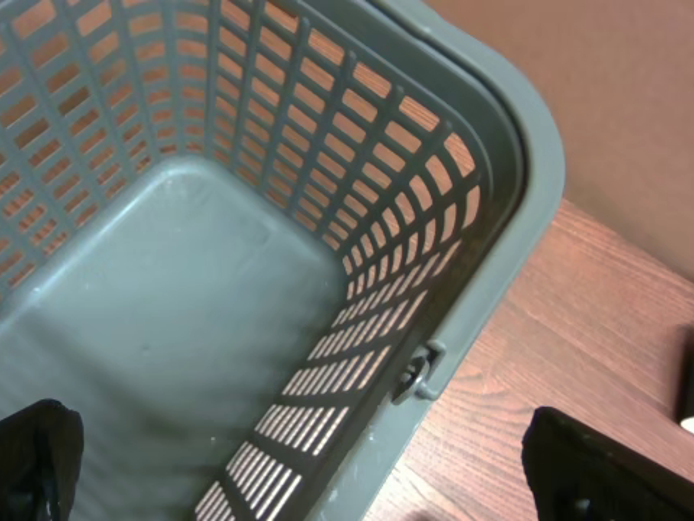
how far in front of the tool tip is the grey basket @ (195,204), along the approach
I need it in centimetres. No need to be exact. around 37 cm
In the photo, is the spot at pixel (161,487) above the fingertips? no
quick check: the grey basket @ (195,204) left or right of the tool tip left
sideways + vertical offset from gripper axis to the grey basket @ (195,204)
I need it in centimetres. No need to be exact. left 10 cm / down 8 cm
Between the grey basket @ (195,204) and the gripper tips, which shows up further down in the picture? the gripper tips
